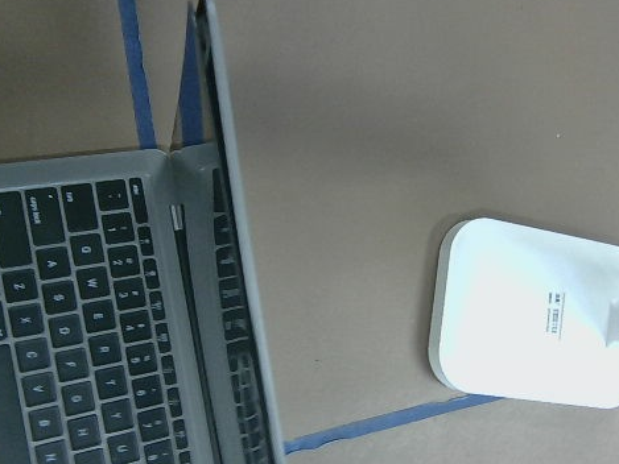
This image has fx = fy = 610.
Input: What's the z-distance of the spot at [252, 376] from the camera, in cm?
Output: 17.4
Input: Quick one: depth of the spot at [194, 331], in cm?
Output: 36.4
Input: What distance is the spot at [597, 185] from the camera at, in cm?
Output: 47.7
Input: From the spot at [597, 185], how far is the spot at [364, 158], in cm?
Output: 19.5
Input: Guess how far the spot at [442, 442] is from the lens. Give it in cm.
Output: 41.4
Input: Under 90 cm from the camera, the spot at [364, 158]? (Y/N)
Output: Y.
